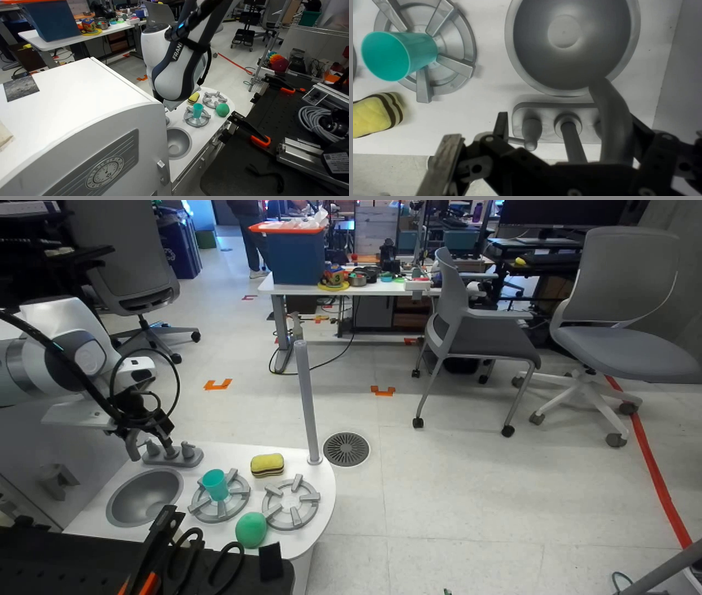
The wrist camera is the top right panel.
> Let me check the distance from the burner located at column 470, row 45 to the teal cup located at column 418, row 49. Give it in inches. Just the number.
2.4
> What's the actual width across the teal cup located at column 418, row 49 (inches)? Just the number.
2.0
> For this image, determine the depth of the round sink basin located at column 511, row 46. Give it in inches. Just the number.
9.9
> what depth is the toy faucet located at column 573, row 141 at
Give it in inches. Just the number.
9.1
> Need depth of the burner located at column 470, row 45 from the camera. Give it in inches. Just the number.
10.2
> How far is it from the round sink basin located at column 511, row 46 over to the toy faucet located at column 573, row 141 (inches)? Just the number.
5.4
